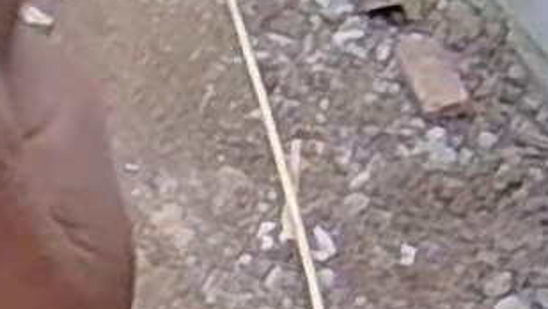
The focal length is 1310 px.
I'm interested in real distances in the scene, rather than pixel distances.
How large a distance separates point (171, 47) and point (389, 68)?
0.354 meters

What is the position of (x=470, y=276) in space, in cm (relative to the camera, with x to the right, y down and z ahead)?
(27.8, 17.2, 184.2)

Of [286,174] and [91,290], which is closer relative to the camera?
[91,290]

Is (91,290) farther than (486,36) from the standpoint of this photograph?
No

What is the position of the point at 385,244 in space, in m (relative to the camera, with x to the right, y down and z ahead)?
(0.161, 0.129, 1.894)

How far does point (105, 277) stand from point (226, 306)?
1542 mm

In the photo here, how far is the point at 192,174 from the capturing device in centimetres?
203.6

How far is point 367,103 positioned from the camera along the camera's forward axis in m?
2.059

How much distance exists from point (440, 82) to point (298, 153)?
27.1cm

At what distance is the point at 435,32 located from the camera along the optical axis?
7.157 feet

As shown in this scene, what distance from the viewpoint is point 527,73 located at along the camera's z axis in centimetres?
209.2

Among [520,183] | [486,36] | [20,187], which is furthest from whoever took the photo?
[486,36]

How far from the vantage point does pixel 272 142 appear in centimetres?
205.0

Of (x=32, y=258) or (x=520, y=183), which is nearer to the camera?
(x=32, y=258)

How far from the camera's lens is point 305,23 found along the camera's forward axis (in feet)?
7.243

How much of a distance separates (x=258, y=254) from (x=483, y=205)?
1.126 feet

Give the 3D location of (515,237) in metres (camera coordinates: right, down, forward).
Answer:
(0.348, 0.119, 1.883)

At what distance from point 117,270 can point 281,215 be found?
1693mm

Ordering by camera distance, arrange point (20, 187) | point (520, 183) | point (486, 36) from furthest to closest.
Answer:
point (486, 36)
point (520, 183)
point (20, 187)

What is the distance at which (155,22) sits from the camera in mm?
2171

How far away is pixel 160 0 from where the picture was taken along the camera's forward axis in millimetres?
2201

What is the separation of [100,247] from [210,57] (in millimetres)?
1866

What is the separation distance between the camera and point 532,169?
197.0cm
